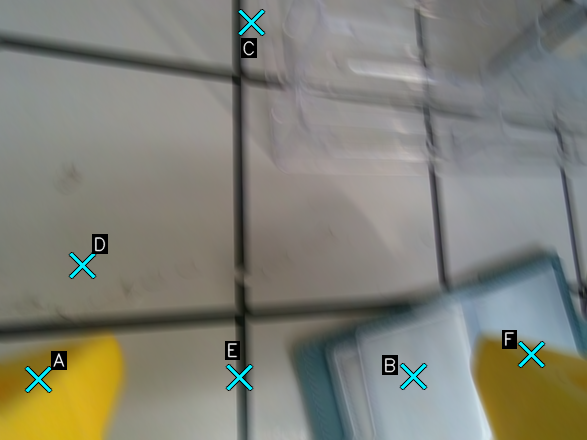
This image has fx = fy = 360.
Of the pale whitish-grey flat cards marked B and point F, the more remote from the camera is the pale whitish-grey flat cards marked B.
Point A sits 6.9cm from the camera.
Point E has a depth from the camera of 13.7cm.
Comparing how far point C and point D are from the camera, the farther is point C.
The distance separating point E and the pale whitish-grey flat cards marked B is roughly 7.2cm.
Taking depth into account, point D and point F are 13.5cm apart.
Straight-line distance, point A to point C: 15.4cm.
